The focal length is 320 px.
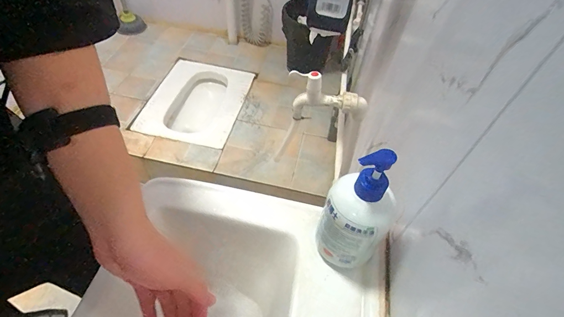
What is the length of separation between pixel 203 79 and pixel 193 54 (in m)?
0.154

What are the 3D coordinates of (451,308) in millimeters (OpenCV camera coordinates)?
(301, 266, 565)

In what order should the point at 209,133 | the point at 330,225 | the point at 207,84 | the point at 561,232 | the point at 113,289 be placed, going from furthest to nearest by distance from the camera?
the point at 207,84 > the point at 209,133 > the point at 561,232 > the point at 113,289 > the point at 330,225

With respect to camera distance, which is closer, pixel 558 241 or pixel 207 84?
pixel 558 241

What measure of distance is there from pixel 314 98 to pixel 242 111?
87.6 centimetres

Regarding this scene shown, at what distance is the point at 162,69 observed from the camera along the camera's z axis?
61.67 inches

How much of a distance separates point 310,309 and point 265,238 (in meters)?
0.110

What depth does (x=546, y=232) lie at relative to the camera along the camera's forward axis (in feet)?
1.497

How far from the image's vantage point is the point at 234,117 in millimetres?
1423

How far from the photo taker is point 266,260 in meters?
0.448

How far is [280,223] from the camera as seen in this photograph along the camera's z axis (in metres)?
0.449

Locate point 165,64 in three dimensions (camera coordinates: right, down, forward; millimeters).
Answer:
(-579, -467, 1577)

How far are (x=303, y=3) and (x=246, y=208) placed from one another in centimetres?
130.6

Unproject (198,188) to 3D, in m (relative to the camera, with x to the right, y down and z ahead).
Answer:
(-0.124, 0.044, 0.474)

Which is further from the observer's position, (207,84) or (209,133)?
(207,84)

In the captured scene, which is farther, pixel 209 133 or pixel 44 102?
pixel 209 133

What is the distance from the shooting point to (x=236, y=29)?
65.76 inches

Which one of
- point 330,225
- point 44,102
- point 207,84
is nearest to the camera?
point 44,102

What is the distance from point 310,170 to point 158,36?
43.21 inches

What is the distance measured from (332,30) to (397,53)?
570 mm

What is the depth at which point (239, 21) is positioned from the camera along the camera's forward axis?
1.648 meters

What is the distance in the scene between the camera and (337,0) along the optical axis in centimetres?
64.6

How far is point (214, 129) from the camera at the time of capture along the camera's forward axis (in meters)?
1.368
